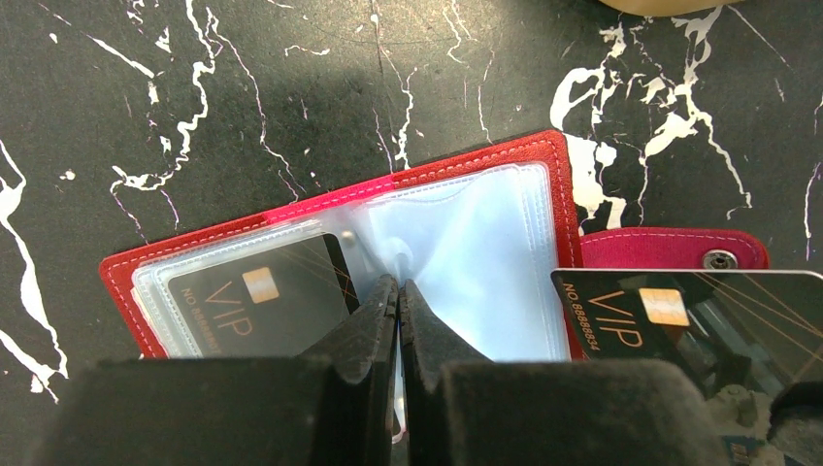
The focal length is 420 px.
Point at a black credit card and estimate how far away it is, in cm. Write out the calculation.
Pixel: (261, 303)
Edge pixels: (189, 328), (350, 283)
Apparent size = sqrt((350 - 189)**2 + (328 - 283)**2) = 167 px
True size ~ 6.0 cm
Distance from the camera = focal length * true size / apparent size = 420 * 6.0 / 167 = 15.1 cm
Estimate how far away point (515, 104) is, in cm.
13.5
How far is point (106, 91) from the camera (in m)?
0.12
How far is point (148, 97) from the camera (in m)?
0.12
